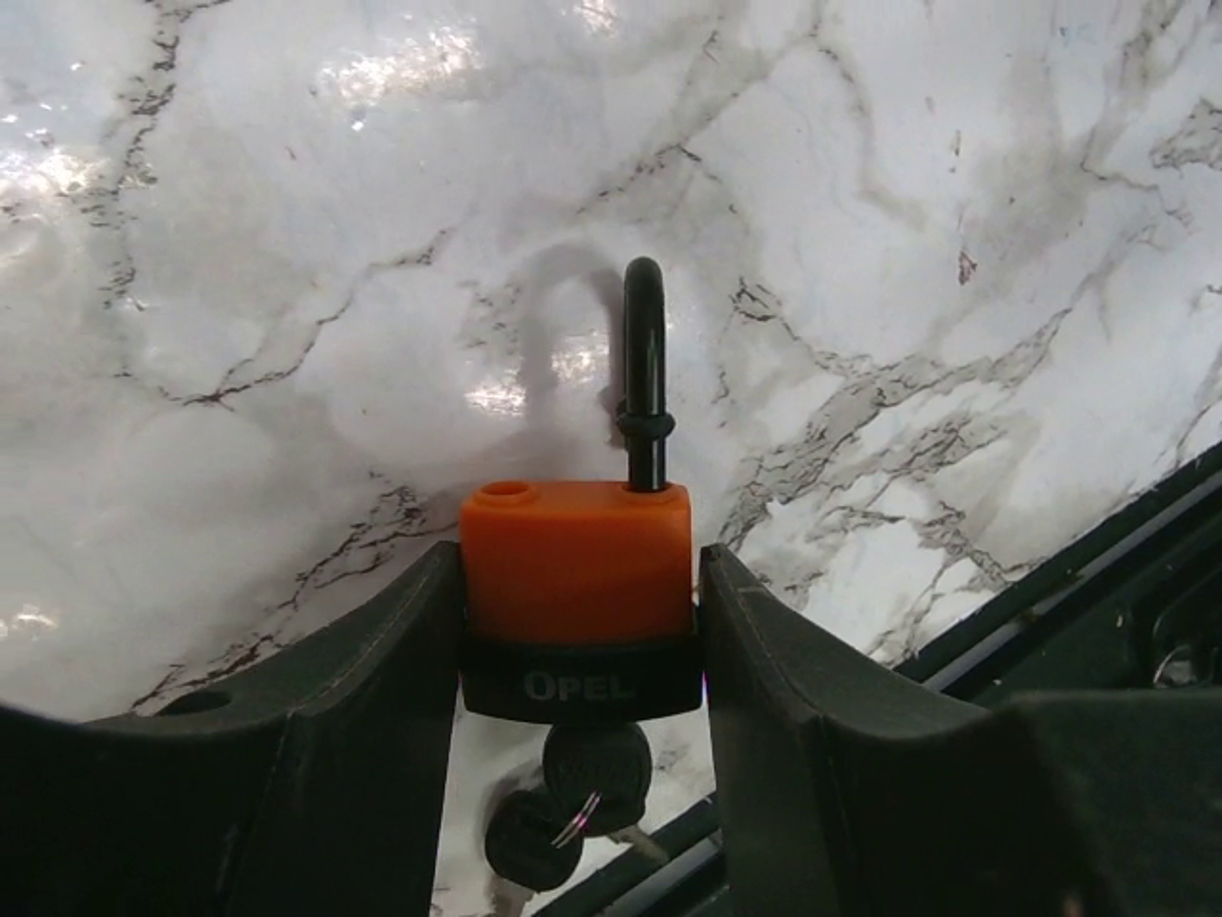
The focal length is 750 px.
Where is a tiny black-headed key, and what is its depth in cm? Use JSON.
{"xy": [592, 763], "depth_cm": 14.7}
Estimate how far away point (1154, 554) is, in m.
0.279
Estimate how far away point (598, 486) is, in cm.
14.0
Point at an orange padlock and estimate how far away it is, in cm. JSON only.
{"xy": [579, 564], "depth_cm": 13.1}
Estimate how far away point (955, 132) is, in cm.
18.5
